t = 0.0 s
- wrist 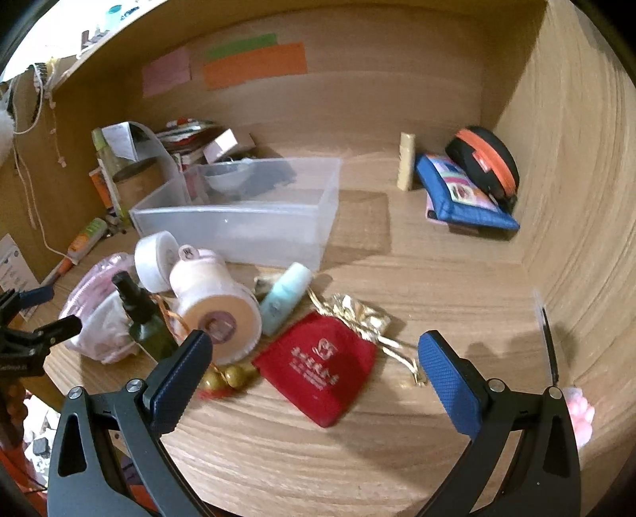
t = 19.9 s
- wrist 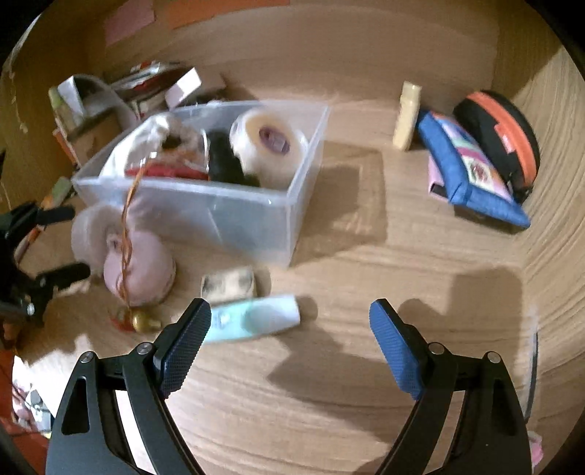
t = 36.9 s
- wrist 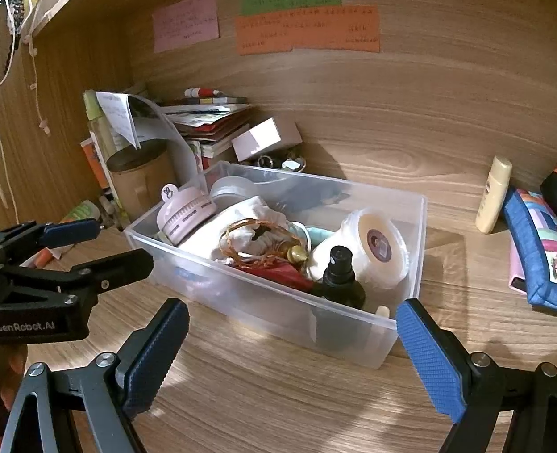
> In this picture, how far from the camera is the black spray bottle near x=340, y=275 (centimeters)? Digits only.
16.7
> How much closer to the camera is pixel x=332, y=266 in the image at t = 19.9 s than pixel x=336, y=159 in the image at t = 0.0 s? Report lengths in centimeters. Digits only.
14.5
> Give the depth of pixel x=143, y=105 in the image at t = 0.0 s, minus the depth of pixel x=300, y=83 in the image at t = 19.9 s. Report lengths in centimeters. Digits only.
9.5
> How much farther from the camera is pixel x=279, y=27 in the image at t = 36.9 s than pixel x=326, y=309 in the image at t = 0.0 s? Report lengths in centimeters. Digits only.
10.7
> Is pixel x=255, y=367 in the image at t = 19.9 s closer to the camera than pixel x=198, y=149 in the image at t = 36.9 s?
Yes.
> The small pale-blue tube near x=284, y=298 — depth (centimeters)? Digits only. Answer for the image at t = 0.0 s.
20.6
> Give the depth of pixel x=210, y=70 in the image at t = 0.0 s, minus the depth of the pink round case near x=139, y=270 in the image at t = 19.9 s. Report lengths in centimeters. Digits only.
20.3
